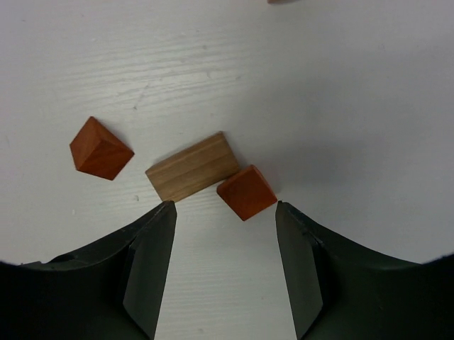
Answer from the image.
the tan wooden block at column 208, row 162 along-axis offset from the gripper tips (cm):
4.4
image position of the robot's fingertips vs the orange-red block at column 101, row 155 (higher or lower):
lower
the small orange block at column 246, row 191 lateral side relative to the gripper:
right
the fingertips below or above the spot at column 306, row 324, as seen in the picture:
above
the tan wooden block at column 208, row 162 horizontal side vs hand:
left
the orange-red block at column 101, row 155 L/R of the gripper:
left
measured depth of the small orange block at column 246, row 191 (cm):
18.9
